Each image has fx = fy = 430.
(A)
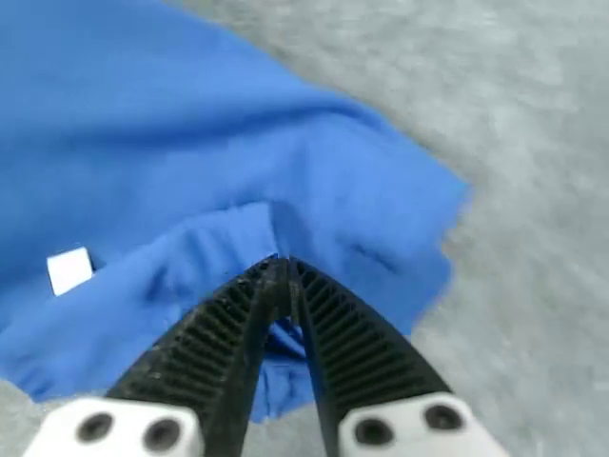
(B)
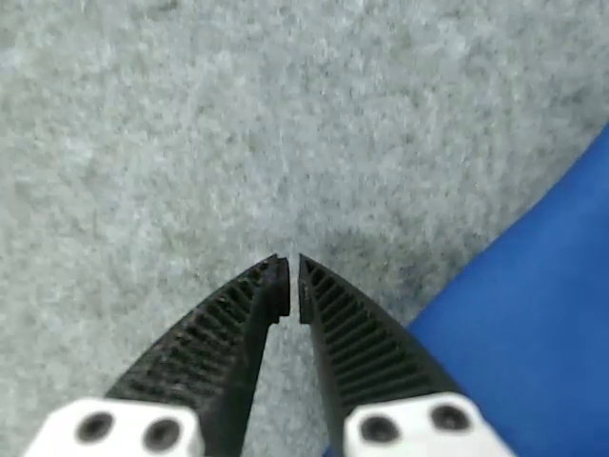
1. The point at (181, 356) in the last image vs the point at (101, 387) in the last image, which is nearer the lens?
The point at (181, 356) in the last image.
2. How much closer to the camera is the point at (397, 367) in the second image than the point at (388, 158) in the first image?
5.8 cm.
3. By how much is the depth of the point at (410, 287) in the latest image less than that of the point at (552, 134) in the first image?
2.6 cm.
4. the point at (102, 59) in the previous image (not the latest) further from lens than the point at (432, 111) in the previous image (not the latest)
No.
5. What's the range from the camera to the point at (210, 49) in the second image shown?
15.8 cm.
